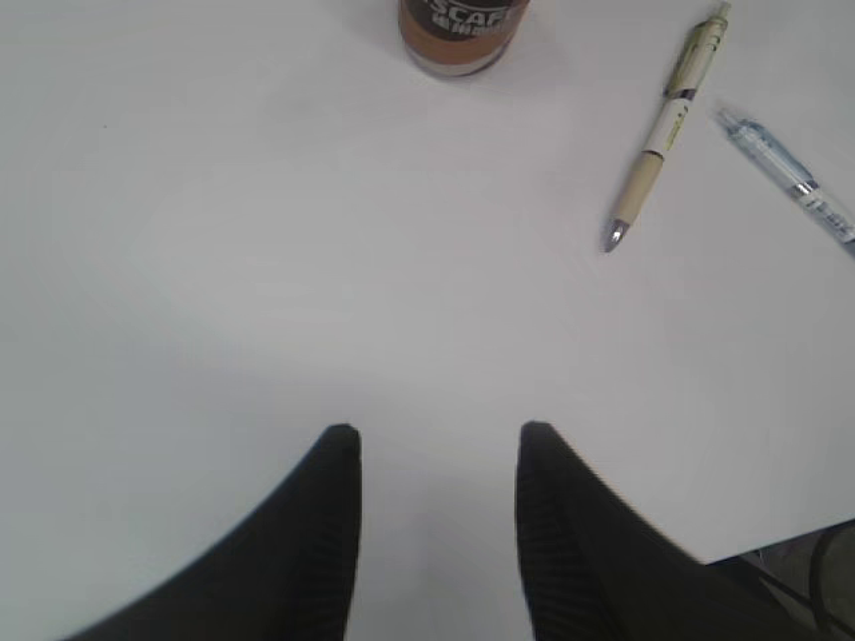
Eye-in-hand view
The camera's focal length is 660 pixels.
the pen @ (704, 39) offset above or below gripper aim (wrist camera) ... Up: 7.4 cm
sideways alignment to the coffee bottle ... Right: 0.7 cm
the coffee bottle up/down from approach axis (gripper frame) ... Up: 7.6 cm
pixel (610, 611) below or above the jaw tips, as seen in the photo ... Below
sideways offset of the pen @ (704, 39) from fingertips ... Right: 13.7 cm
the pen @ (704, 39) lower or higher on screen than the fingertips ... Higher
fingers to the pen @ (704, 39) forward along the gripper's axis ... 26.4 cm
